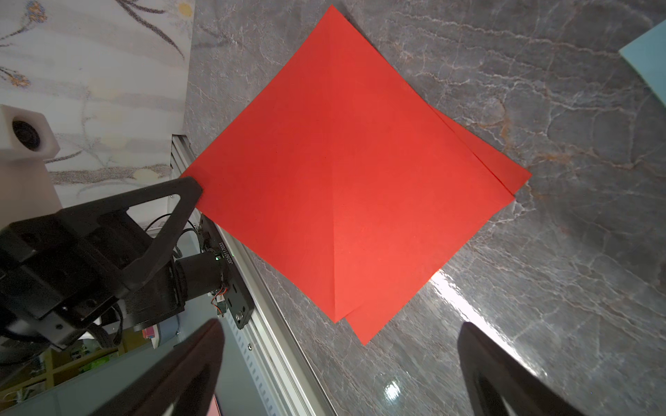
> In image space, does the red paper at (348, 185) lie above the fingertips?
Yes.
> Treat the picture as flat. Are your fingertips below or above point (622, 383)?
The fingertips appear above point (622, 383) in the picture.
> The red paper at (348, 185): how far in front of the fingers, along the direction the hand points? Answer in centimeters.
About 12.7 centimeters along the axis.
